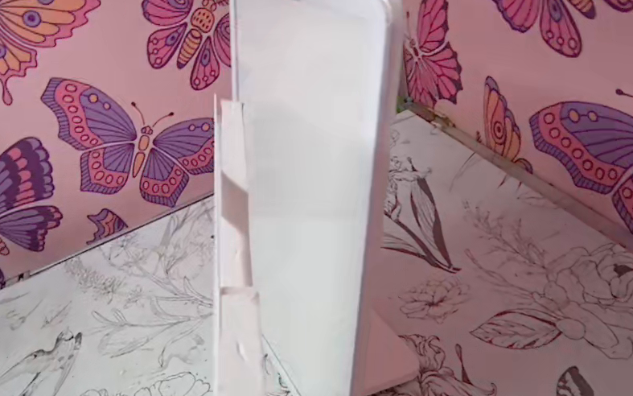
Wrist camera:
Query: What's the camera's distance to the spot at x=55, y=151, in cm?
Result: 78.0 centimetres
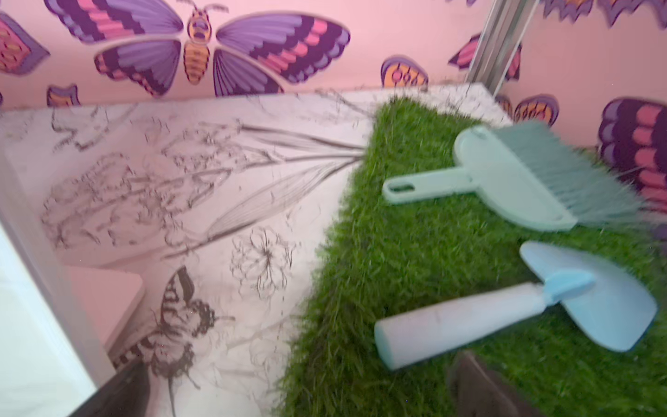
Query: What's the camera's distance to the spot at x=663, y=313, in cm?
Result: 23.2 centimetres
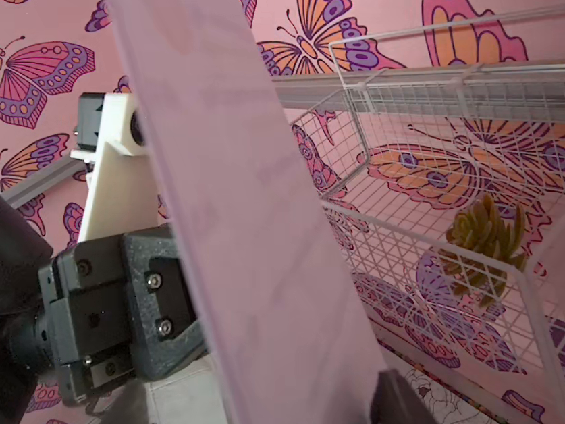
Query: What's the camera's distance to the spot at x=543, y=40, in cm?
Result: 31.5 centimetres
